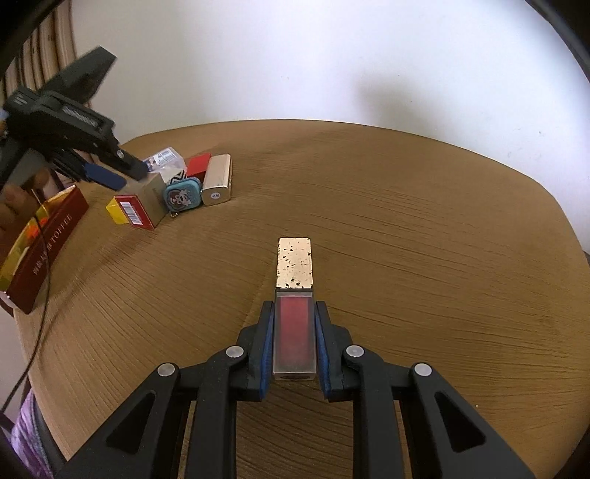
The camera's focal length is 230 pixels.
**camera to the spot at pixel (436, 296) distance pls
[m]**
0.147m.

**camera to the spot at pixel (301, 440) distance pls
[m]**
0.096m.

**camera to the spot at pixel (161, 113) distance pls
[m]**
0.513m.

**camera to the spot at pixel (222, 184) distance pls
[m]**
0.231m.

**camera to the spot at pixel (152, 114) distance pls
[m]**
0.522m.

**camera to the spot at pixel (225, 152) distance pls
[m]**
0.351m.

